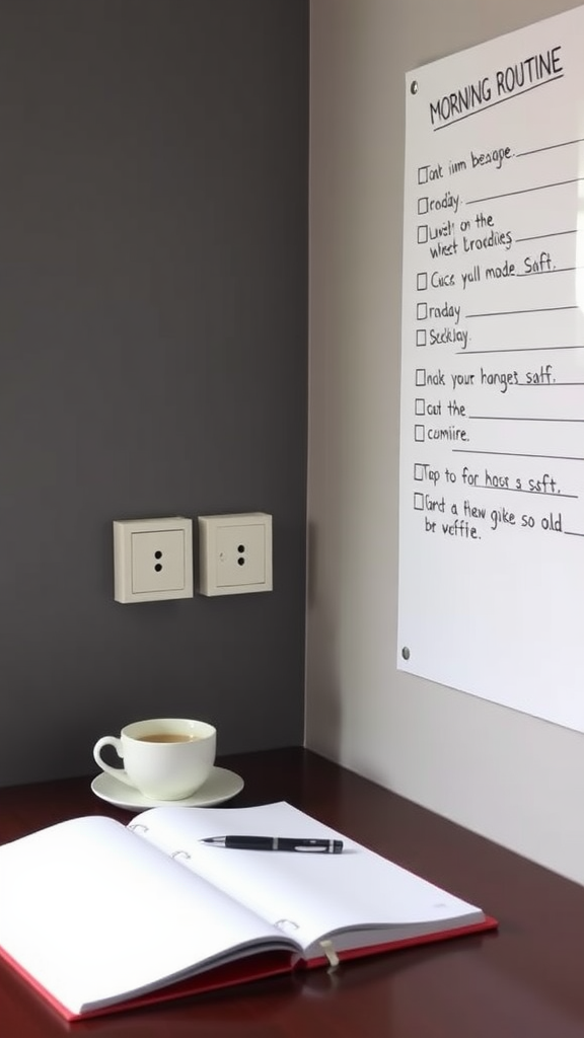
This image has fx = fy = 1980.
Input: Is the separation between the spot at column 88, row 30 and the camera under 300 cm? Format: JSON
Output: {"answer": true}
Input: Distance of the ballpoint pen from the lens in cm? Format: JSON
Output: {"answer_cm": 184}
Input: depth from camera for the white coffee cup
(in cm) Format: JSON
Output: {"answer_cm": 195}
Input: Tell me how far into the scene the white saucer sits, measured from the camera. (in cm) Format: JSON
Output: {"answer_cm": 199}
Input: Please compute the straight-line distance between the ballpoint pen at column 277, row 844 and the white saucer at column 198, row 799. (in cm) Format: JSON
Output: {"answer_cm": 17}
